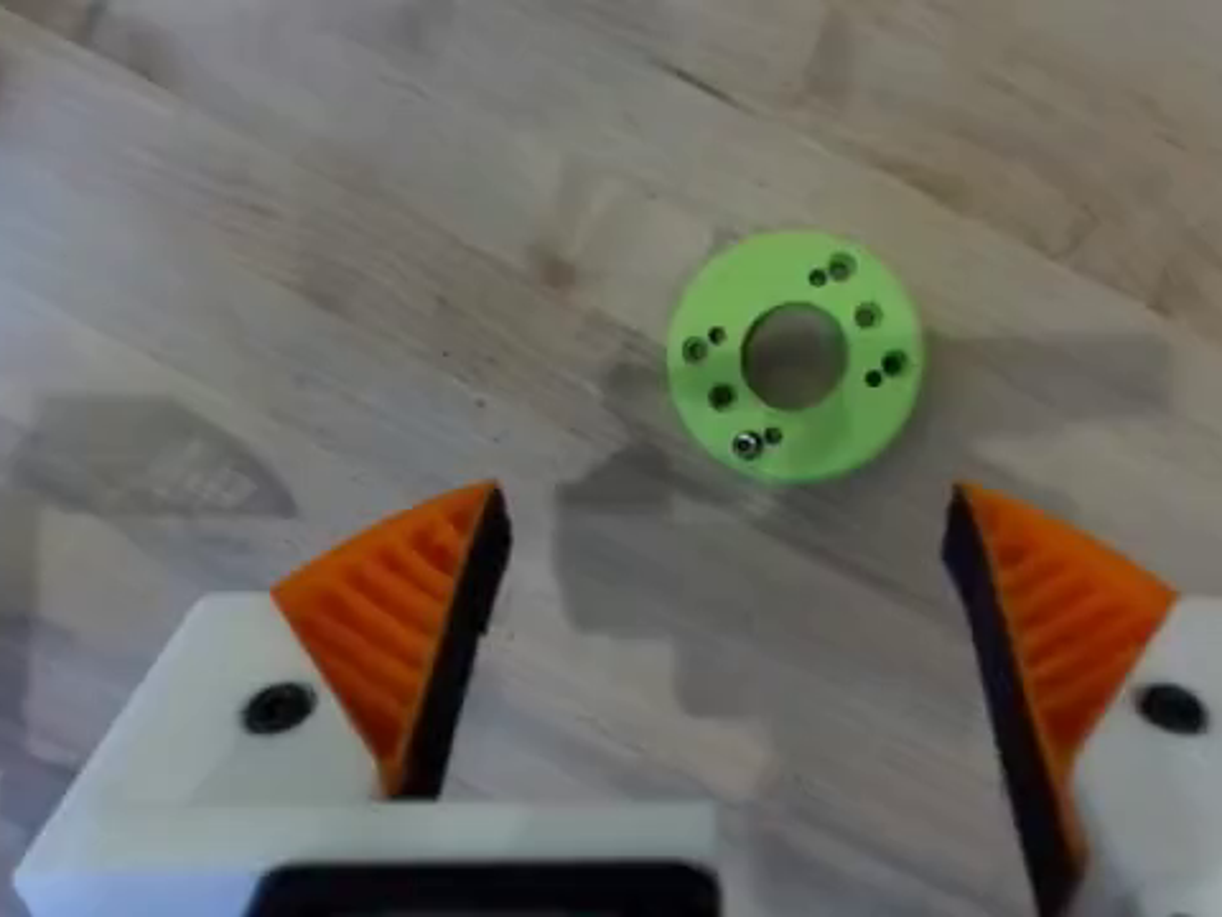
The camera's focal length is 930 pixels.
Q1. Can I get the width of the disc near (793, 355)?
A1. Around 9.0 centimetres.

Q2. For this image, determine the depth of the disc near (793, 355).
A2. Around 34.1 centimetres.

